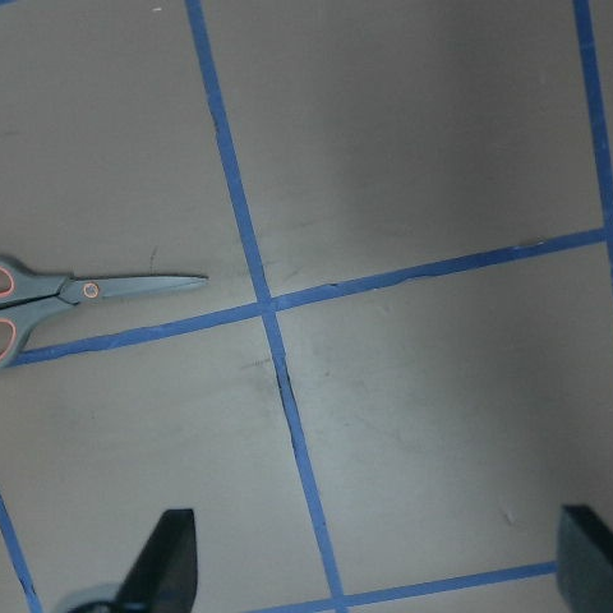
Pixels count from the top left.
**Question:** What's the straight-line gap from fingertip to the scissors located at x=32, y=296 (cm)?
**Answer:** About 35.1 cm straight-line.

